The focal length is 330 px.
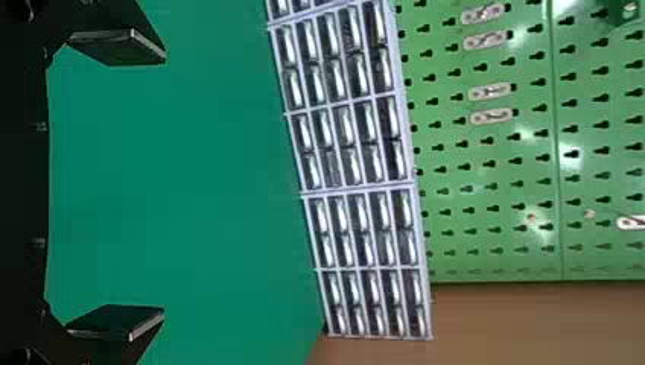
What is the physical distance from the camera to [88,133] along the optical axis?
0.276 m

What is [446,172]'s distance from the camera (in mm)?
723

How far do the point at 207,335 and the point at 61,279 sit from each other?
0.187 metres

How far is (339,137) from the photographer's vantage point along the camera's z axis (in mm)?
624

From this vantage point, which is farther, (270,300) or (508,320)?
(508,320)

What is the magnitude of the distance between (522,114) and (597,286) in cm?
40.7

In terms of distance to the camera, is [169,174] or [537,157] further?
[537,157]

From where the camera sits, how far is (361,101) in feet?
1.945

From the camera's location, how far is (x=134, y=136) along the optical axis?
31.9 cm

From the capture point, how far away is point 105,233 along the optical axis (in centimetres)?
28.3

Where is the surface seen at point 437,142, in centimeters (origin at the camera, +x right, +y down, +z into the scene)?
(24.6, -9.4, 71.4)

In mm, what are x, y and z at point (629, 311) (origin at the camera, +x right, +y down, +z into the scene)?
(591, 244, 631)

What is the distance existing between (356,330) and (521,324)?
13.15 inches

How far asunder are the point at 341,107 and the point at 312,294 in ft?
1.262

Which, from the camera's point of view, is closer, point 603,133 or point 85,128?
point 85,128

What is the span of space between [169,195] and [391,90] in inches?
15.75

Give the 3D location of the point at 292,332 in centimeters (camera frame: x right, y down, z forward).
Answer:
(-5.6, 26.5, 59.0)

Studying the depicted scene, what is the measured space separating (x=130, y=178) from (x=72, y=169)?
0.053 meters

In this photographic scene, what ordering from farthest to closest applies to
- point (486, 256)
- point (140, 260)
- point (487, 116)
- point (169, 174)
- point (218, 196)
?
point (486, 256), point (487, 116), point (218, 196), point (169, 174), point (140, 260)

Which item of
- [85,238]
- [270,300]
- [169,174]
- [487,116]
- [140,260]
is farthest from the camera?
[487,116]

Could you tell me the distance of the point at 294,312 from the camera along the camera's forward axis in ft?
1.974

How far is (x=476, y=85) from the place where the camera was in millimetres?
666

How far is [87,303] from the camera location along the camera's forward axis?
0.264 meters
